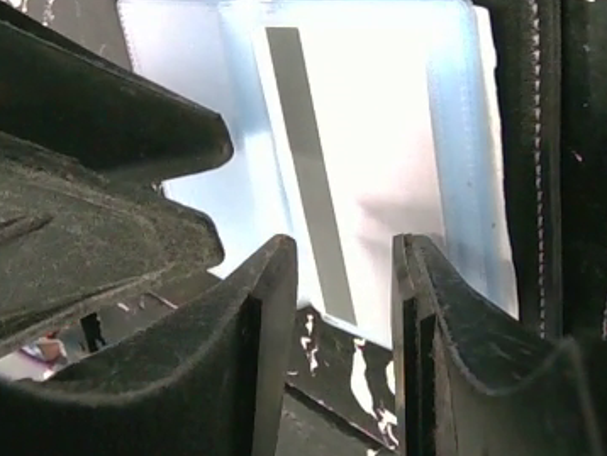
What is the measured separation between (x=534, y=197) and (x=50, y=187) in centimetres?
9.8

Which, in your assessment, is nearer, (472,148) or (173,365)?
(173,365)

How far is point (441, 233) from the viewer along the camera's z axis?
152mm

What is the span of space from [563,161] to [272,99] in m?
0.077

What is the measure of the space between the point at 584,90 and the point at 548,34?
0.043 feet

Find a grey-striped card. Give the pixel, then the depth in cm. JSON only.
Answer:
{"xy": [361, 165], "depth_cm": 16.0}

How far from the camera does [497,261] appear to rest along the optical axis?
0.479ft

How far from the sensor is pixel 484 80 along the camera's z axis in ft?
0.419

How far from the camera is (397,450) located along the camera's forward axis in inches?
8.93

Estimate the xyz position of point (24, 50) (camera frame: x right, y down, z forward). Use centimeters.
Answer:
(-6.9, -4.4, 17.0)

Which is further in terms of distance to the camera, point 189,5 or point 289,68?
point 189,5

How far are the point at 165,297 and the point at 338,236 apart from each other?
155mm

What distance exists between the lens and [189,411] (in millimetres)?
64

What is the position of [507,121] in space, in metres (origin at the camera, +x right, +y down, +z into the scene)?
(0.043, -0.022, 0.134)

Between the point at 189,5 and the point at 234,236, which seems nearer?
the point at 189,5

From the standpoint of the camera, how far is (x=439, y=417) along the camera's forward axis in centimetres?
7.3

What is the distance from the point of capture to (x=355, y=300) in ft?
0.614

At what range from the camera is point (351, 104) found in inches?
6.05
